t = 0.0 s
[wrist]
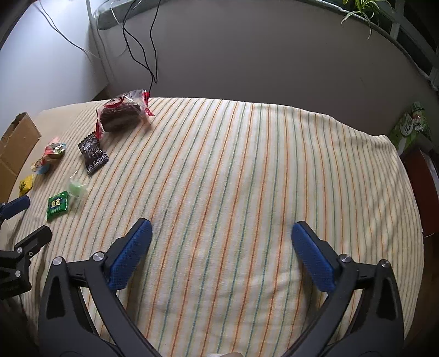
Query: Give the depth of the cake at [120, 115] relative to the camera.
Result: 149 mm.
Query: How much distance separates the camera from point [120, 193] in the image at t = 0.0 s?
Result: 124 mm.
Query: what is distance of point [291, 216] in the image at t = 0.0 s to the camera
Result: 111 mm.
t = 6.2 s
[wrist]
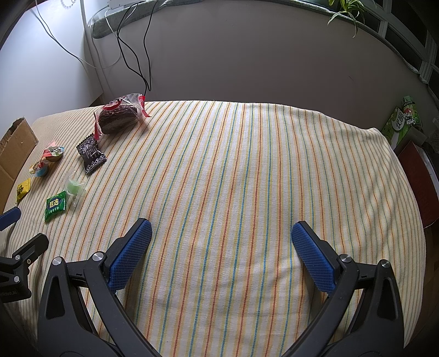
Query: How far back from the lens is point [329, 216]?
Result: 108 mm.
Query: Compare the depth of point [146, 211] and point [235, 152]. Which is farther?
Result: Point [235, 152].
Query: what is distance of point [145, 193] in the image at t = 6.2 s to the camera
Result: 123 mm.
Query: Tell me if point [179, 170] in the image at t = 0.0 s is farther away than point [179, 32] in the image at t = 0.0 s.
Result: No.
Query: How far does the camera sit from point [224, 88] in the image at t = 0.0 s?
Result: 475 mm.
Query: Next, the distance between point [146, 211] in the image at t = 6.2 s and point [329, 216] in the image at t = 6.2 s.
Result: 140 mm.
